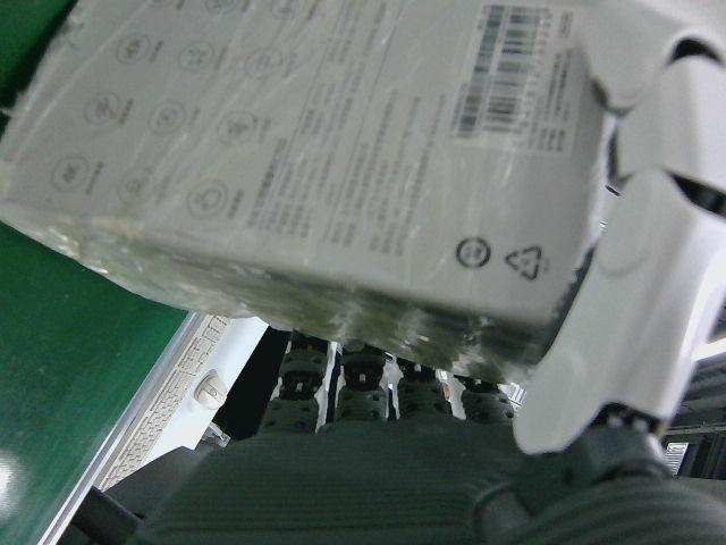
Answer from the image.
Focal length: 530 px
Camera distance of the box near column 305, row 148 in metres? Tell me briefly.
Maybe 0.113 meters.
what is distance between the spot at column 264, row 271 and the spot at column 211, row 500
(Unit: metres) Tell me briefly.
0.045 meters
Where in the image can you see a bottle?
I don't see any bottle in this image.
